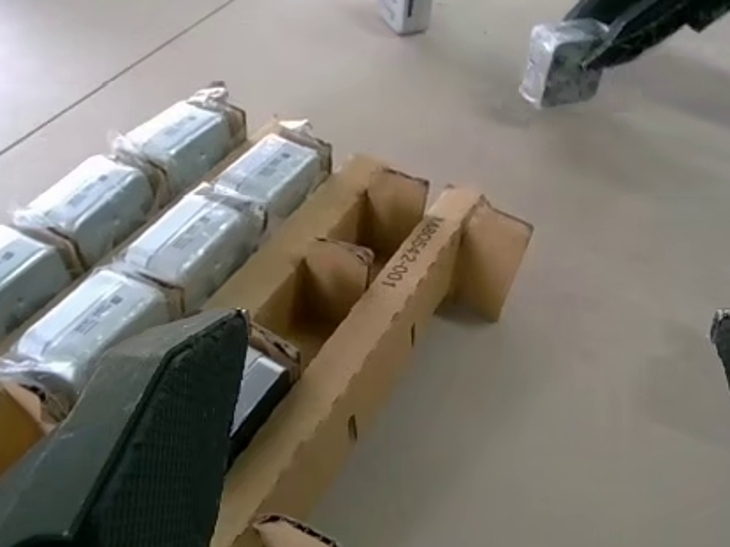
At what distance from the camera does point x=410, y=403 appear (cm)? ~25.2 centimeters
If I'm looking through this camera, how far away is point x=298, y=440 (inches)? ~7.8 inches
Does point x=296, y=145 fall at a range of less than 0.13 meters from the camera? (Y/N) N
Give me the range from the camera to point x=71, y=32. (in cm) ~42.1 centimeters
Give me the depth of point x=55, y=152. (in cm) ~34.3 centimeters
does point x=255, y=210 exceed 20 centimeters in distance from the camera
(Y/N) Y
